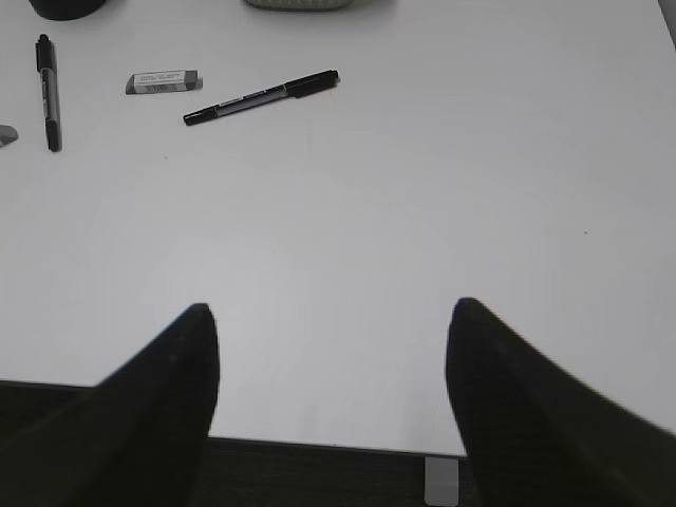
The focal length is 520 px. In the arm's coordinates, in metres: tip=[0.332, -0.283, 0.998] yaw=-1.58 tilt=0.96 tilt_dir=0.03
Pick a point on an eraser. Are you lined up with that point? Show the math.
Eraser: pixel (164, 82)
Going straight down, the gripper lands at: (349, 464)
Error right in the image ≈ -0.152 m
Error up in the image ≈ 0.305 m
Image right, in the arm's axes = (cos(yaw), sin(yaw)) = (cos(-1.58), sin(-1.58)) = (-0.009, -1.000)
Image up, in the arm's axes = (-sin(yaw), cos(yaw)) = (1.000, -0.009)
Move = error right × image right + error up × image up = -0.152 × (-0.009, -1.000) + 0.305 × (1.000, -0.009) = (0.306, 0.149) m
Goal = tip + move = (0.332, -0.283) + (0.306, 0.149) = (0.638, -0.134) m
Length of the move = √(0.306² + 0.149²) = 0.340 m
Lined up (within 0.02 m)? 0.340 ≥ 0.02, so no
